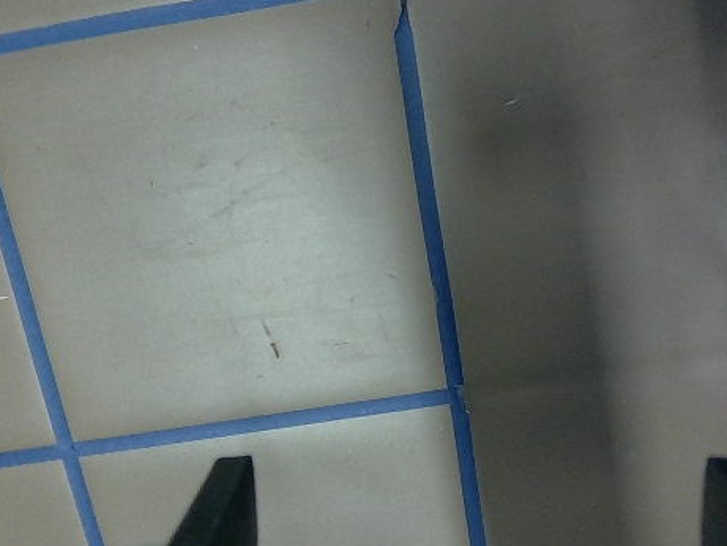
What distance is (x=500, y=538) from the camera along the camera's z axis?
0.455 metres

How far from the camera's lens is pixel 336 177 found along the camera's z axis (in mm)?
402

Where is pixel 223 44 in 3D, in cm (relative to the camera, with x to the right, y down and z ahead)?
(-7.5, -12.1, 38.8)

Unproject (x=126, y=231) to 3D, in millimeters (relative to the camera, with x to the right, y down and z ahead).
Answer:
(-133, -24, 420)

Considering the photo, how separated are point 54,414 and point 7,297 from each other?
0.249ft

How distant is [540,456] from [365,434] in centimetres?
10.6

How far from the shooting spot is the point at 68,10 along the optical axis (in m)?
0.390

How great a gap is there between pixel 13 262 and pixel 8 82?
0.333 feet

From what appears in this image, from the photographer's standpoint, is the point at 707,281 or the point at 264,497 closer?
the point at 707,281

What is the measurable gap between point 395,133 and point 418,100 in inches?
0.86

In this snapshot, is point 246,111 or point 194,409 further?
point 194,409

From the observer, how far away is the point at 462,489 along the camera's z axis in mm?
448

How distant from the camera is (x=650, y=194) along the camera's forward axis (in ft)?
1.285

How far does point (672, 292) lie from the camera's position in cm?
40.5

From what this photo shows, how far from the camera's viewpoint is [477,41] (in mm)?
377

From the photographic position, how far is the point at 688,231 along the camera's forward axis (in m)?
0.395

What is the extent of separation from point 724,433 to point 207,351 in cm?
30.9

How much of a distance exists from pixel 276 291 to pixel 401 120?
120 millimetres

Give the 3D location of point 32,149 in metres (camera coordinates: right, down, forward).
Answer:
(-0.183, -0.069, 0.411)

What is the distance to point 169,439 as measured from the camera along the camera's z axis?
17.85 inches

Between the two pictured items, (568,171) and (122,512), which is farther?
(122,512)
